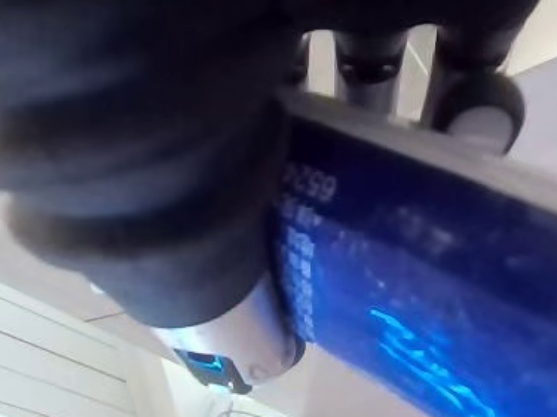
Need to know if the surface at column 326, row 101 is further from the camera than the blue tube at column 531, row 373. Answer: yes
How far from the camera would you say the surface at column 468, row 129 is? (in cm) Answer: Close to 10.9 cm.
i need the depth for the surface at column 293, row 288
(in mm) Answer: The depth is 92 mm.
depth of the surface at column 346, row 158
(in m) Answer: Roughly 0.084 m from the viewpoint.
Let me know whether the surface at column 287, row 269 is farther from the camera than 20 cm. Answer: no
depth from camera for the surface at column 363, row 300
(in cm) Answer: I'd estimate 8.1 cm.
